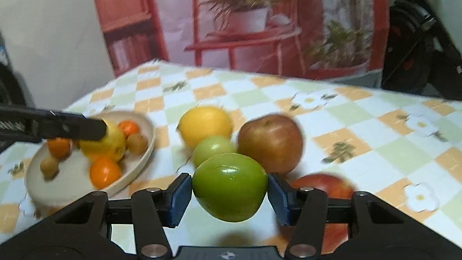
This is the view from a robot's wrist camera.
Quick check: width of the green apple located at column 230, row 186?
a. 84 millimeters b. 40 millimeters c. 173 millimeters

b

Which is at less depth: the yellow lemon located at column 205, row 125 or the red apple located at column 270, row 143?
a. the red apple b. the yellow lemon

a

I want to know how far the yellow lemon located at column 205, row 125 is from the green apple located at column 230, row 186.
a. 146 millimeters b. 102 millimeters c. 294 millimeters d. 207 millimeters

a

